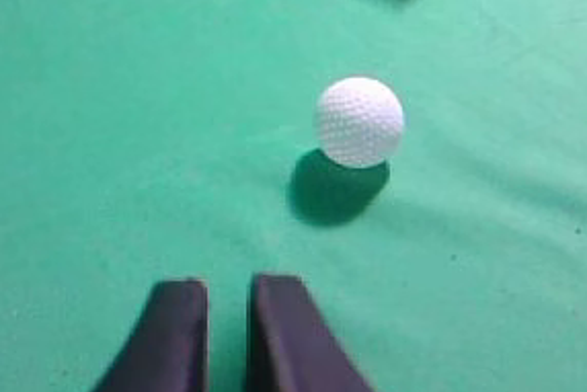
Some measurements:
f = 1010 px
* **the white dimpled ball physical width (meters):** 0.037
* **larger camera distance the white dimpled ball or the green table cloth at column 11, row 81:** green table cloth
